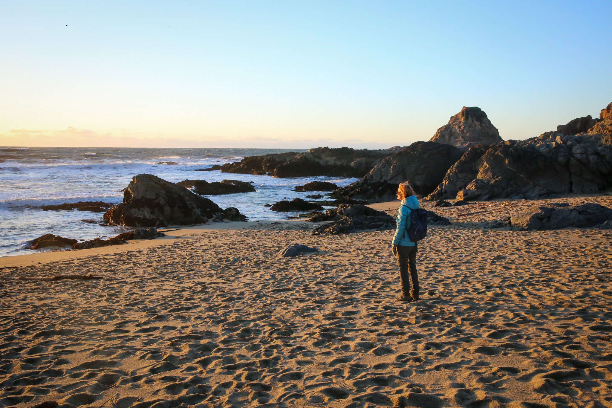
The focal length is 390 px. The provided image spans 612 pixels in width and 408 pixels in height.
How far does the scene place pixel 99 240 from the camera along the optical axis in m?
12.2

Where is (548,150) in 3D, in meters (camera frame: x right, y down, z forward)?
(12.35, -2.74, 19.83)

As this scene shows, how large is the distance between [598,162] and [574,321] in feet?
58.4

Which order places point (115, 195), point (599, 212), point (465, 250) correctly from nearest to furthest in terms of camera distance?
1. point (465, 250)
2. point (599, 212)
3. point (115, 195)

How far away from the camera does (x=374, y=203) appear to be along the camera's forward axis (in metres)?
23.8

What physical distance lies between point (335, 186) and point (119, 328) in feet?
88.6

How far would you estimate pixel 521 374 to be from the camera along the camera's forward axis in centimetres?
328

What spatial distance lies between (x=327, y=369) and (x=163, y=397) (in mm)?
1436

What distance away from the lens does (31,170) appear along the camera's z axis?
134ft

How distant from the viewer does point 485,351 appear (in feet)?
12.3

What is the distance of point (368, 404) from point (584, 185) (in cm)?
1984

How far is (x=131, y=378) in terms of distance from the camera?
356 centimetres

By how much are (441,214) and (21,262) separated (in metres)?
13.8

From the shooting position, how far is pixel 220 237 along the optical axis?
12781 millimetres

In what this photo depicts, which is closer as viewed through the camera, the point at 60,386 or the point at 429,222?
the point at 60,386

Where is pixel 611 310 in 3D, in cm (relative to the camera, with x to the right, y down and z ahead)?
(357, 124, 454)

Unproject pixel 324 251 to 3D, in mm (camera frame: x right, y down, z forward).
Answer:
(442, 1168, 9508)

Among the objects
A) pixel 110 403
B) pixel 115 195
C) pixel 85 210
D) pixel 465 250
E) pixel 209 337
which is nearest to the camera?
pixel 110 403

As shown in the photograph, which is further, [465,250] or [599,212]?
[599,212]

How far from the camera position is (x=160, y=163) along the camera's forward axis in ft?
193

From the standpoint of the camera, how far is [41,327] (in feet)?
16.1

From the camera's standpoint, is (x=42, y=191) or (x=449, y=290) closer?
(x=449, y=290)

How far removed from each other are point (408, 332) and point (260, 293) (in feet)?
8.71
